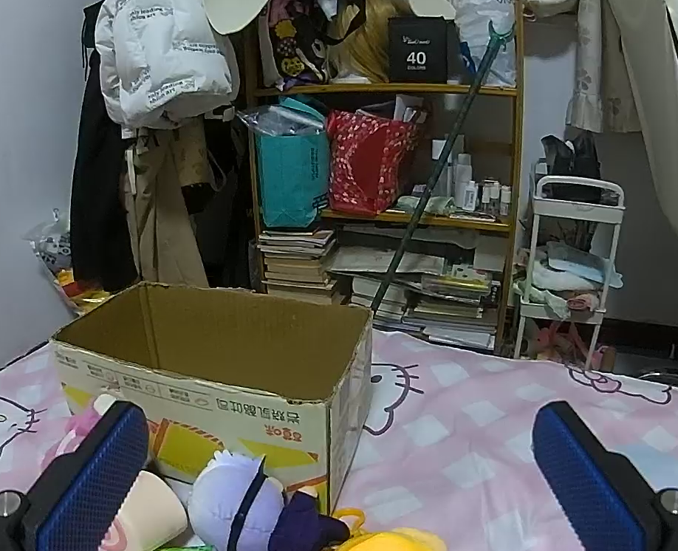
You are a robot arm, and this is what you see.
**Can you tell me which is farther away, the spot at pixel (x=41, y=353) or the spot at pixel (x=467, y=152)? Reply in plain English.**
My answer is the spot at pixel (x=467, y=152).

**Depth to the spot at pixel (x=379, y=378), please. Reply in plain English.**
Maybe 481 mm.

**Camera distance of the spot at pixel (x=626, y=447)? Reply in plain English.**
Close to 352 mm.

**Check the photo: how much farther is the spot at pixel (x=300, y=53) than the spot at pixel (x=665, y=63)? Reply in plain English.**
Around 490 mm deeper.

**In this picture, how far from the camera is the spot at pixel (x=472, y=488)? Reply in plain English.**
328 mm or so.

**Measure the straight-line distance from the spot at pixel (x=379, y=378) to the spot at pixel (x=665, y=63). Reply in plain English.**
About 702 mm.

